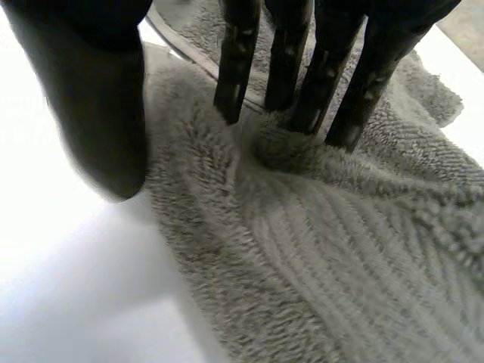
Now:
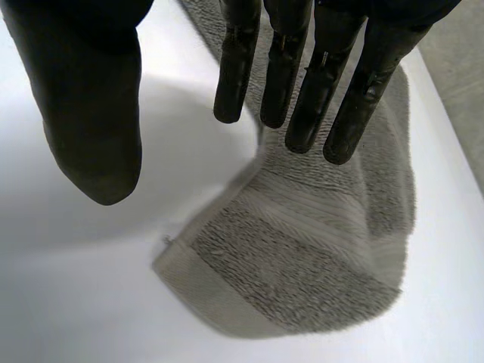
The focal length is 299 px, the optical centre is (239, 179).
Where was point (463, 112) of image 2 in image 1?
out of view
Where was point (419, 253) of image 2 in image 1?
out of view
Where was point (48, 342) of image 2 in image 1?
out of view
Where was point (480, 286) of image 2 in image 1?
out of view
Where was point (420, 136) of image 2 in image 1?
out of view
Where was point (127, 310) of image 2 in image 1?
out of view
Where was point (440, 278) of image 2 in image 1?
out of view
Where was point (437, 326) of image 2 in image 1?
out of view
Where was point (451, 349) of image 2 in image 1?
out of view
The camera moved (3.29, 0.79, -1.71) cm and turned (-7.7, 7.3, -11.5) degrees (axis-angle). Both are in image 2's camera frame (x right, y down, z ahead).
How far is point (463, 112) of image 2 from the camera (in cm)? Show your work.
Same point in image 1: out of view, so can't triangulate
Depth by eye ≈ 64.7 cm
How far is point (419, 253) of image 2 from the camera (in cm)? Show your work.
Same point in image 1: out of view, so can't triangulate
Depth by eye ≈ 33.2 cm
